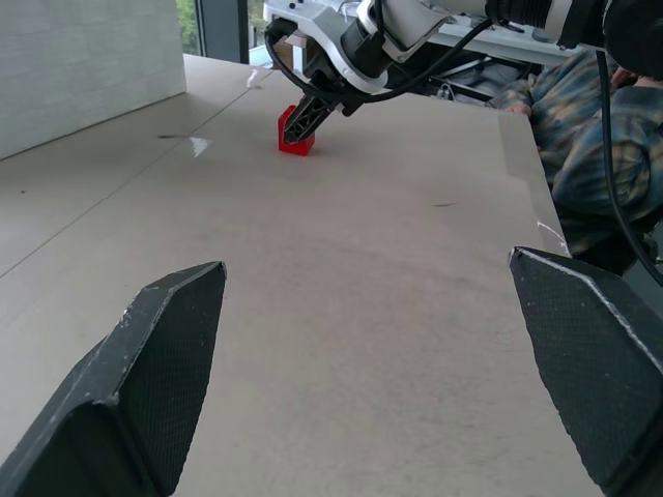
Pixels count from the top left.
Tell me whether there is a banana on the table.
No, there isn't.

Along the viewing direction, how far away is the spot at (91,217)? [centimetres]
32.9 centimeters.

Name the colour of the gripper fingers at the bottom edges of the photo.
The gripper fingers are black.

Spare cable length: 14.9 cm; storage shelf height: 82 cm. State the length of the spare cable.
14.9 cm

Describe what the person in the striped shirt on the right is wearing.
The shirt is plaid, not striped.

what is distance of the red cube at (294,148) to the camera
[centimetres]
Looks like 42.7 centimeters.

